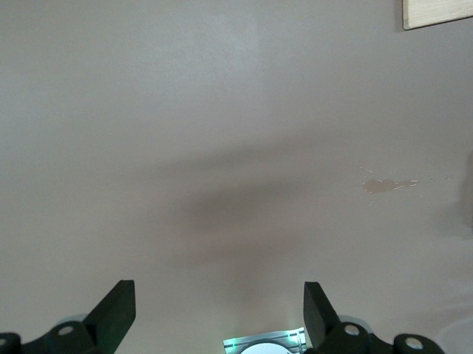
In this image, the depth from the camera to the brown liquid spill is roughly 57.5 centimetres.
